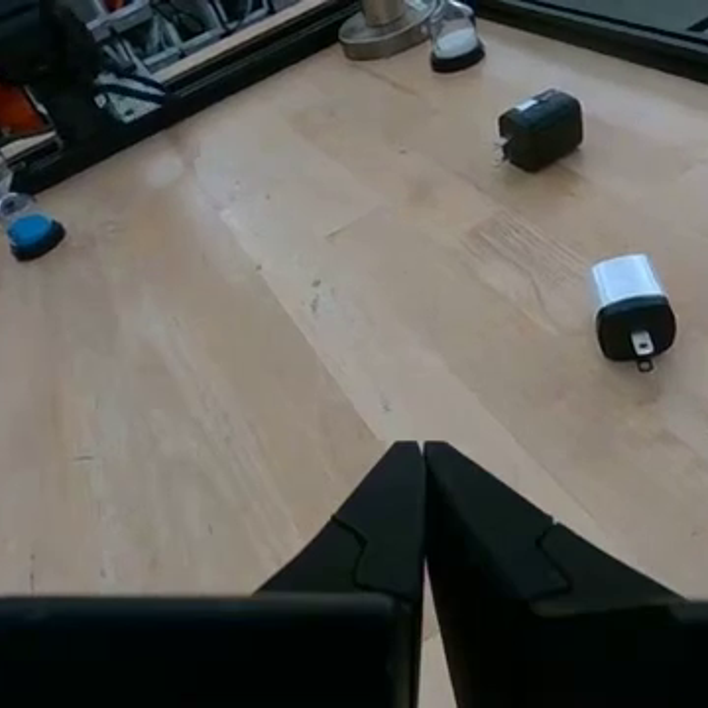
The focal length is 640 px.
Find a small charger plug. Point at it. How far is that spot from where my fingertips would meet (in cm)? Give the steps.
Where the fingertips would meet: pixel (419, 469), depth ≈ 10.9 cm
Small charger plug: pixel (636, 323), depth ≈ 25.5 cm
Ahead = object depth - fingertip depth = 25.5 - 10.9 = 14.6 cm
Right of the fingertips ≈ 10.1 cm
Down from the fingertips ≈ -3.3 cm
Straight-line distance = √(ahead² + right² + down²) = √(14.6² + 10.1² + (-3.3)²) = 18.1 cm
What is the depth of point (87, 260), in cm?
48.1
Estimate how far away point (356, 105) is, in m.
0.532
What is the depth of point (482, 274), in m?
0.336
